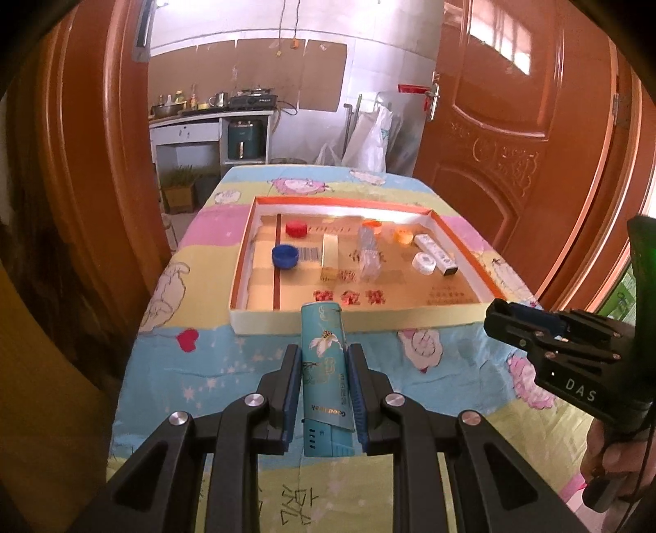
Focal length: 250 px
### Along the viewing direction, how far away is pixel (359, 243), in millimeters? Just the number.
315

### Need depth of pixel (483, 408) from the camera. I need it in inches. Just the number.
6.9

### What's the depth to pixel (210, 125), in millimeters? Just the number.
1248

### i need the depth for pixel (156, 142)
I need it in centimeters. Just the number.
122.1

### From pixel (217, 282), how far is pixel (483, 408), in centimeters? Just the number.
29.2

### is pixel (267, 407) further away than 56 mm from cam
Yes

